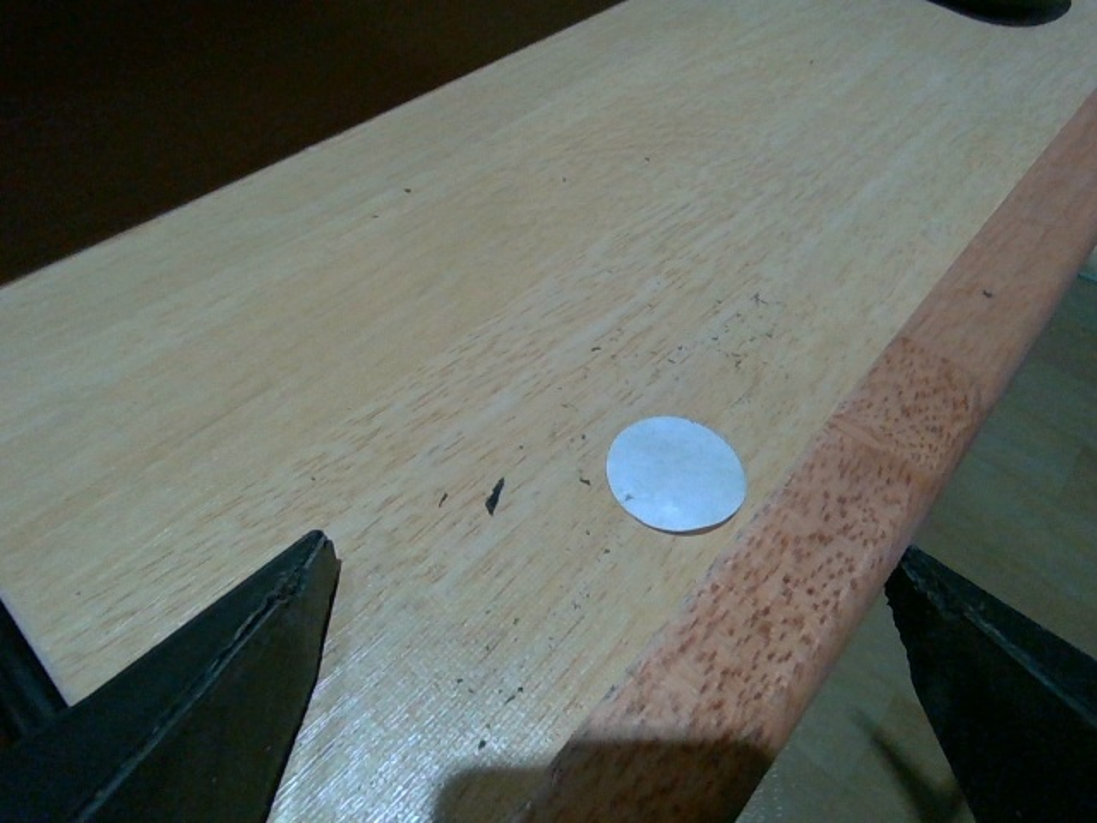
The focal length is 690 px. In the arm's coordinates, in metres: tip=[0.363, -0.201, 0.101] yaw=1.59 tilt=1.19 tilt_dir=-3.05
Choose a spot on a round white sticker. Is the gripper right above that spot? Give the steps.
Round white sticker: pixel (677, 472)
Spot straight below the gripper: (609, 580)
Offset right in the picture ≈ 0.013 m
Offset up in the picture ≈ 0.021 m
Picture right, in the arm's axes = (cos(yaw), sin(yaw)) = (cos(1.59), sin(1.59)) = (-0.019, 1.000)
Picture up, in the arm's axes = (-sin(yaw), cos(yaw)) = (-1.000, -0.019)
Move = offset right · picture right + offset up · picture up = 0.013 · (-0.019, 1.000) + 0.021 · (-1.000, -0.019) = (-0.021, 0.013) m
Target = tip + move = (0.363, -0.201) + (-0.021, 0.013) = (0.342, -0.188) m
Length of the move = √((-0.021)² + 0.013²) = 0.025 m
Lined up (within 0.02 m)? 0.025 ≥ 0.02, so no
